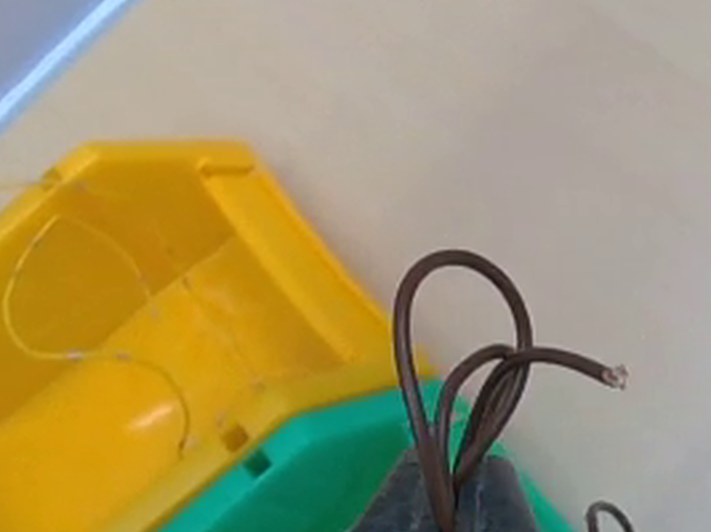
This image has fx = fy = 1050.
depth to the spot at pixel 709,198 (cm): 36.4
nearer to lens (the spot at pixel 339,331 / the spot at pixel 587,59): spot at pixel 339,331
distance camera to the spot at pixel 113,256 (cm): 37.7
